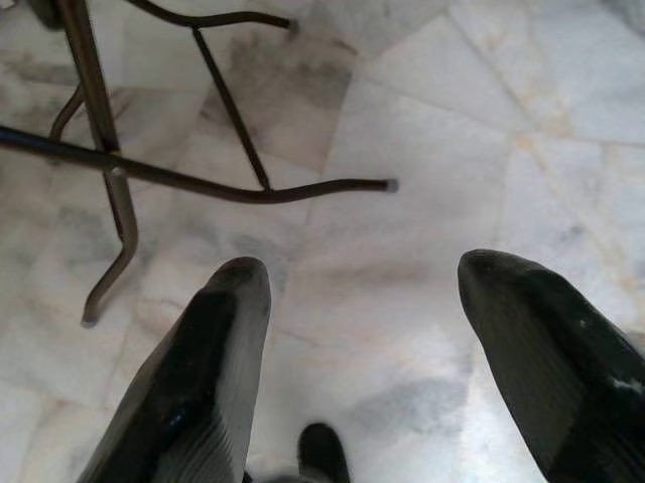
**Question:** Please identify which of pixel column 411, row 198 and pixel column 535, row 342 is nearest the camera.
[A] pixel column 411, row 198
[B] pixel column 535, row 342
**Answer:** [B] pixel column 535, row 342

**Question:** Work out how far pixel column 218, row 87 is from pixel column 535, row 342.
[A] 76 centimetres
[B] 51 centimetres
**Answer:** [A] 76 centimetres

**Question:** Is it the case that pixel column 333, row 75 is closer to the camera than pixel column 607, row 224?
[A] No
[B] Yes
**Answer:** [A] No

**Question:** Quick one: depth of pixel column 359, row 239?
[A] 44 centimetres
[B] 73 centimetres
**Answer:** [B] 73 centimetres

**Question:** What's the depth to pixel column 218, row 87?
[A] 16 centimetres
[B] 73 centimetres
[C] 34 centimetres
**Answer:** [B] 73 centimetres

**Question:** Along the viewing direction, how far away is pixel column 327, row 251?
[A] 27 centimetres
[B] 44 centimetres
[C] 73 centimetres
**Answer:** [C] 73 centimetres

